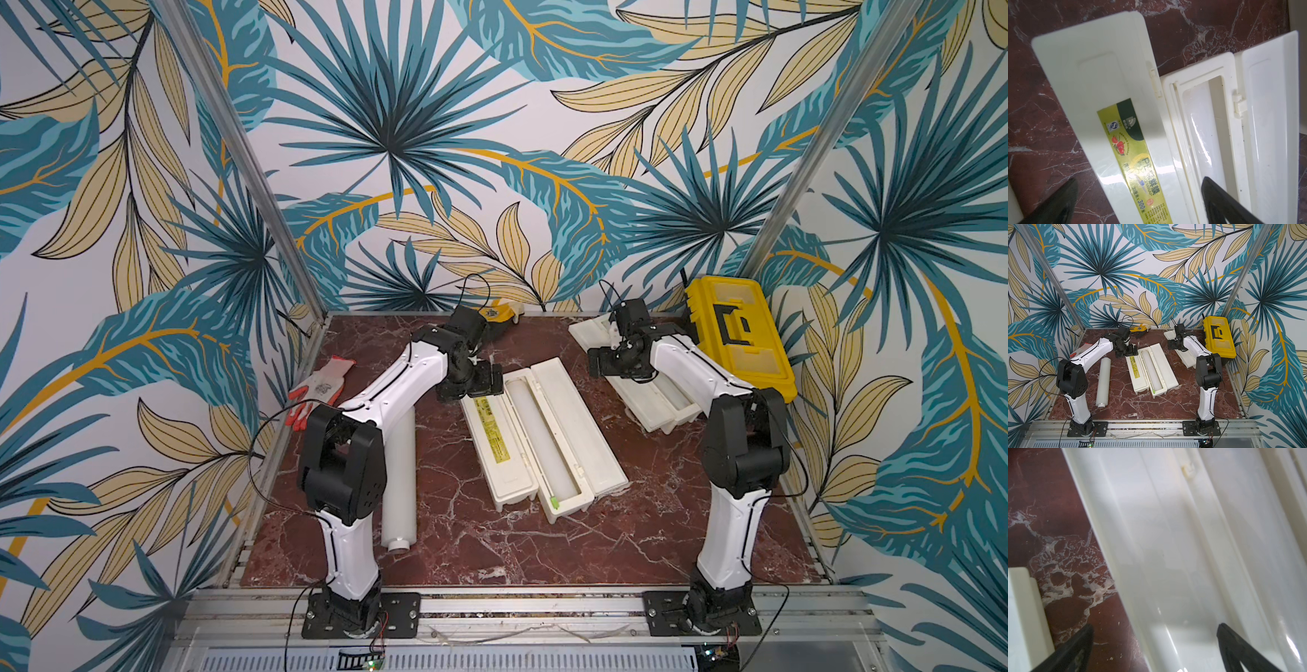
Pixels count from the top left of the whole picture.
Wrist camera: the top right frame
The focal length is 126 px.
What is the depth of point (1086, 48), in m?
0.09
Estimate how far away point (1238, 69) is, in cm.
14.6
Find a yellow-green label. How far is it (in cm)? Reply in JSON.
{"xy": [1115, 116], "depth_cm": 10.7}
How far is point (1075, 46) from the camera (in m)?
0.09
